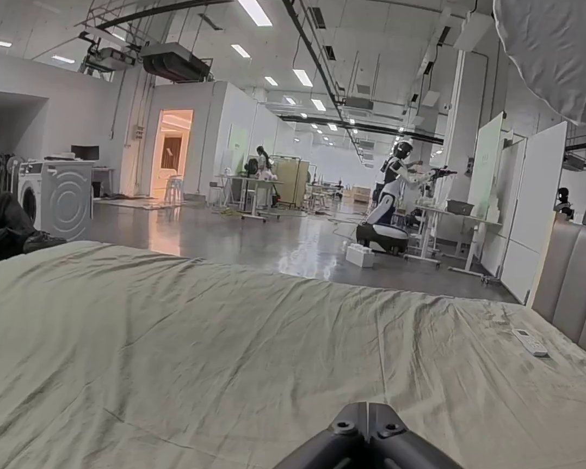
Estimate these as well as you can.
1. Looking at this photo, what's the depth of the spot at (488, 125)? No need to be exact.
3.6 m
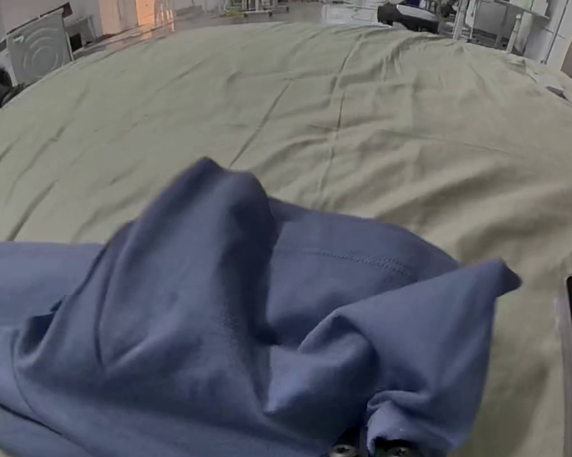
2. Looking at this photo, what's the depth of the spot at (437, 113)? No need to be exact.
0.3 m
